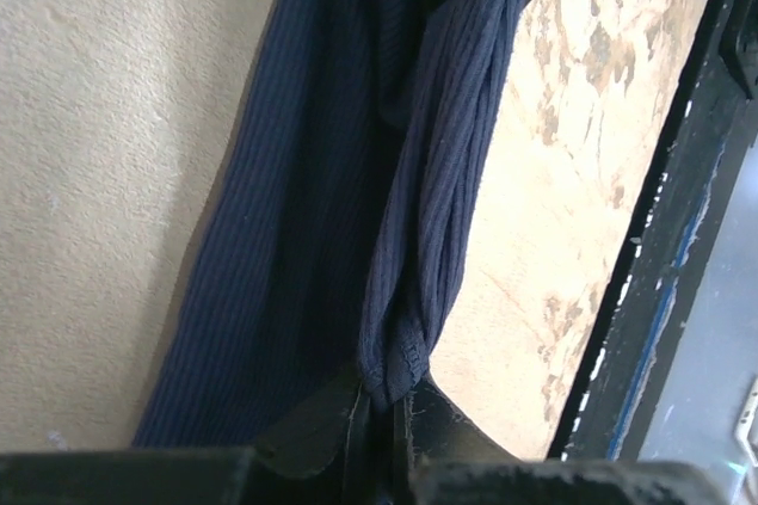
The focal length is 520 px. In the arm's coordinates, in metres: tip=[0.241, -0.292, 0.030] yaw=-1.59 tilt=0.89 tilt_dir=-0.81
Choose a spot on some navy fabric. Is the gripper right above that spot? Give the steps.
Navy fabric: pixel (330, 263)
Where the gripper would land: (351, 327)
Offset right in the image ≈ -0.012 m
Offset up in the image ≈ 0.025 m
Image right, in the arm's axes = (cos(yaw), sin(yaw)) = (cos(-1.59), sin(-1.59)) = (-0.019, -1.000)
Image up, in the arm's axes = (-sin(yaw), cos(yaw)) = (1.000, -0.019)
Move = offset right × image right + offset up × image up = -0.012 × (-0.019, -1.000) + 0.025 × (1.000, -0.019) = (0.025, 0.012) m
Goal = tip + move = (0.241, -0.292) + (0.025, 0.012) = (0.266, -0.280) m
Distance to move = √(0.025² + 0.012²) = 0.028 m
Lined up (within 0.02 m)? 0.028 ≥ 0.02, so no
